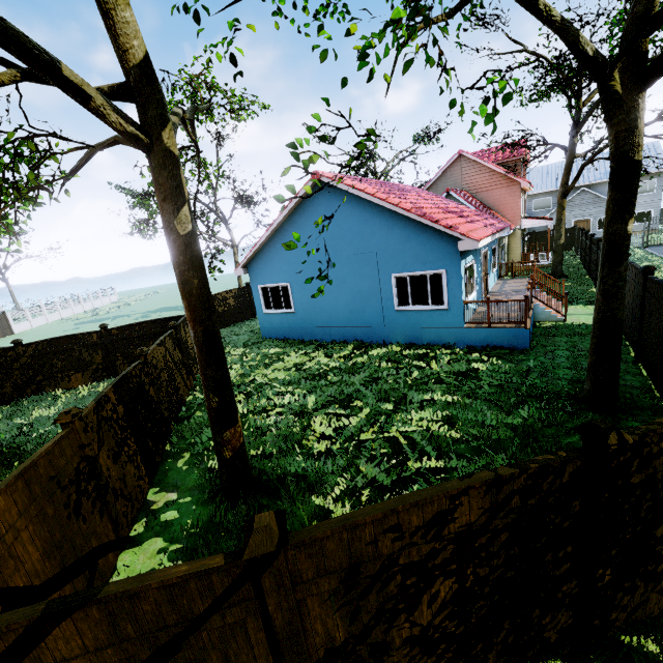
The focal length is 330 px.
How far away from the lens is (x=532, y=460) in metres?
2.79

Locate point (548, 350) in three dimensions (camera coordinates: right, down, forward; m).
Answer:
(6.97, 0.62, 10.65)

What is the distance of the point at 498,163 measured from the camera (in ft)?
81.8

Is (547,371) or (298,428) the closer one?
(298,428)

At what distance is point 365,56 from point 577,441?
728 cm

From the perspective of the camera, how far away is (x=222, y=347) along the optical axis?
5402mm

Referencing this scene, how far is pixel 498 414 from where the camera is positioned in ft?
24.5

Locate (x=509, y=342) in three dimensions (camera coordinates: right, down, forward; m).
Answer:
(5.95, 0.36, 11.09)

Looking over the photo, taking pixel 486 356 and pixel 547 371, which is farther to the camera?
pixel 486 356

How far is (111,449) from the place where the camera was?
588 cm

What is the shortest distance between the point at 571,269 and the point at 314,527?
89.1ft

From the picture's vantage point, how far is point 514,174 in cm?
2416

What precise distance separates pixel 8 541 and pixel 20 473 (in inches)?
26.9

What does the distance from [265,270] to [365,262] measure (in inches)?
208

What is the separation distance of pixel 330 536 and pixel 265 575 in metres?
0.52

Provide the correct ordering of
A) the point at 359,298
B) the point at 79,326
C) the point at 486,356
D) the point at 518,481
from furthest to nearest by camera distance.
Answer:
the point at 79,326 > the point at 359,298 > the point at 486,356 > the point at 518,481

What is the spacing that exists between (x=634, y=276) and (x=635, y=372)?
307 cm

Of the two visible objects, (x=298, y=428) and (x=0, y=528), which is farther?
(x=298, y=428)

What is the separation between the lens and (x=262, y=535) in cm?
227

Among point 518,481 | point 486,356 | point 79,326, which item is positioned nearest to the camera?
point 518,481

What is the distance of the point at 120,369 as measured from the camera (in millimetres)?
14094

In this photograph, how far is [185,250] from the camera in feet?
15.5

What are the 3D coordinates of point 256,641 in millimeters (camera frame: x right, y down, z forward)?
(-577, 2382, 2545)
